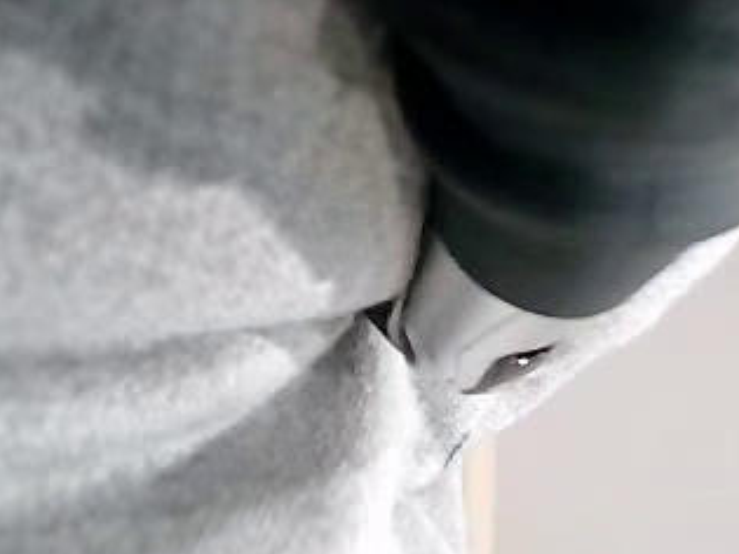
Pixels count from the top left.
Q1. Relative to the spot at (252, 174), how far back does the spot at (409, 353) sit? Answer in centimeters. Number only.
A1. 2.2

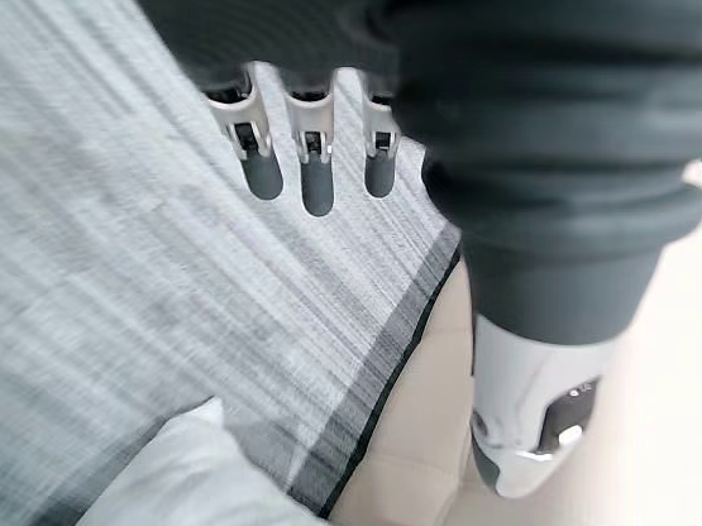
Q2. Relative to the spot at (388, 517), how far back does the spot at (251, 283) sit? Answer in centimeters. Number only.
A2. 11.7

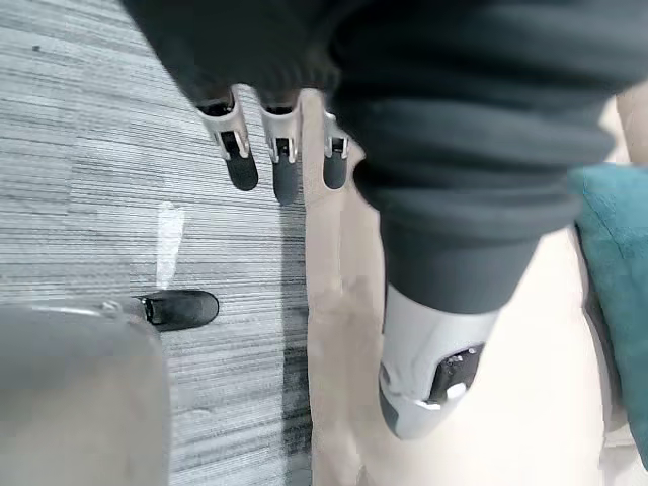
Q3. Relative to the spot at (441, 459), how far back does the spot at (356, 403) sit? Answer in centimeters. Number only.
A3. 8.6

